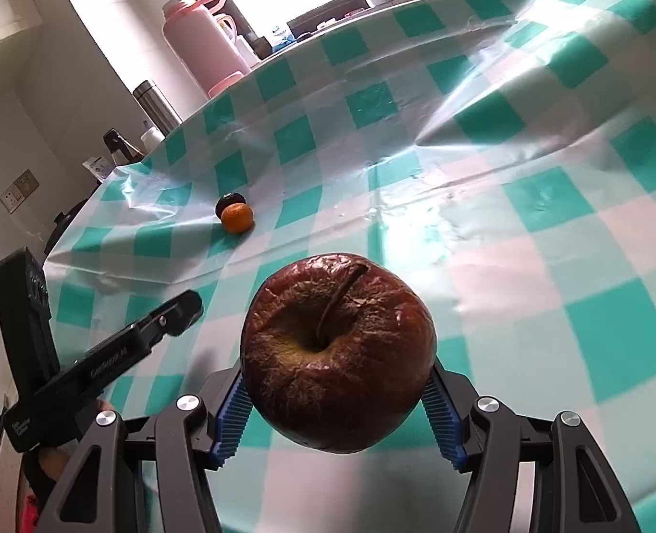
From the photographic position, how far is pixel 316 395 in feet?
0.225

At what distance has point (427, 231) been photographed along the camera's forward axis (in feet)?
0.660

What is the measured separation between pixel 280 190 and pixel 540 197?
0.297m

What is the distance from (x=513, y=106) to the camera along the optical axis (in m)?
0.201

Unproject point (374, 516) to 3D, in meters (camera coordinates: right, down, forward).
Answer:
(0.019, 0.110, 0.095)

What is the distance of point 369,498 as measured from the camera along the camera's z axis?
0.337ft

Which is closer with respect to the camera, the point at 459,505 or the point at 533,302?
the point at 459,505

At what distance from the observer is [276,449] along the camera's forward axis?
143 millimetres

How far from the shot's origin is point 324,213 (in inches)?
11.42

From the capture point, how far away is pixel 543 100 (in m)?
0.176

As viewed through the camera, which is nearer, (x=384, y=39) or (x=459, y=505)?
(x=459, y=505)

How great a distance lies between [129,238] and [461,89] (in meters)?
0.459

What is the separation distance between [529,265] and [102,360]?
0.241 meters

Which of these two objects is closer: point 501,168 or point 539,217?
point 539,217

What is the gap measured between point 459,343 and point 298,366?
98mm

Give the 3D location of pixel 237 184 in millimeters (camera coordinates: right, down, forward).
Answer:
(-133, -120, 407)

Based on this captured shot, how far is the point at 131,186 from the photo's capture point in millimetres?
417

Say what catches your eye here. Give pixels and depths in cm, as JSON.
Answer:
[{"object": "wrinkled dark red apple", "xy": [339, 352], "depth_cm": 7.3}, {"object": "dark fruit", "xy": [228, 201], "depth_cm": 36.4}, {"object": "steel flask", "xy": [156, 105], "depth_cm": 58.1}, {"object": "pink thermos", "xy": [202, 49], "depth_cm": 50.1}]
